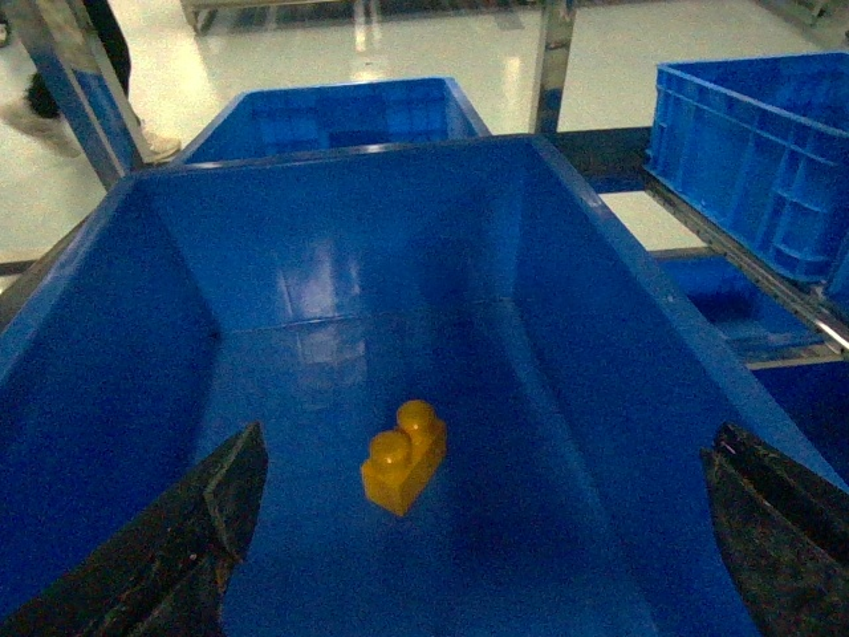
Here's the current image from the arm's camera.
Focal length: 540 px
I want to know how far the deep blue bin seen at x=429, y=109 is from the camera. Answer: 82.6 centimetres
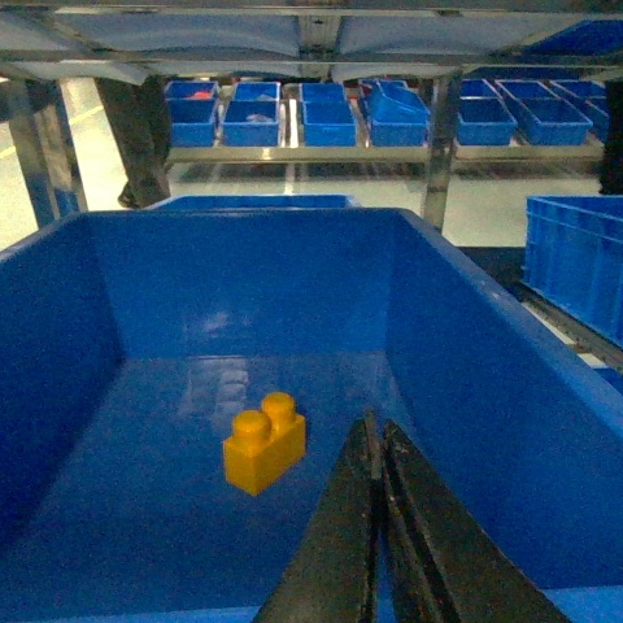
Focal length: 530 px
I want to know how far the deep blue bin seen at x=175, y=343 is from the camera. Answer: 58.8 centimetres
